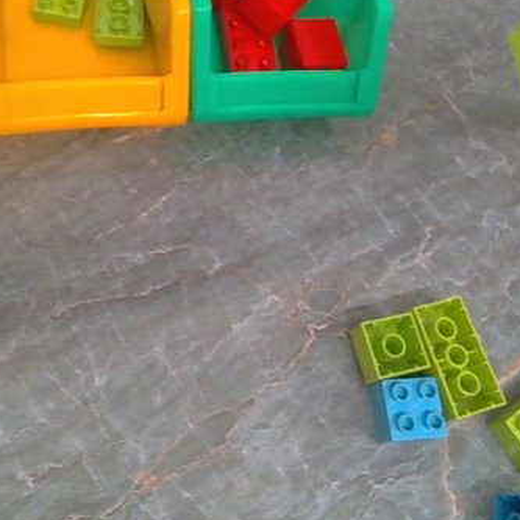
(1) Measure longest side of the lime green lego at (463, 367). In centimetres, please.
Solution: 6.4 centimetres
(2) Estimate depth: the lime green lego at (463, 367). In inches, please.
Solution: 13.5 inches
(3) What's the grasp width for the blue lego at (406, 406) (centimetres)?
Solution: 3.6 centimetres
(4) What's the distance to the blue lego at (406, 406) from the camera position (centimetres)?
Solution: 32.8 centimetres
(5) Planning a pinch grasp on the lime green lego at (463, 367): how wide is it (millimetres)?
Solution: 31 millimetres
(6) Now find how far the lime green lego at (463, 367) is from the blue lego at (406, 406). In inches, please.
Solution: 1.7 inches
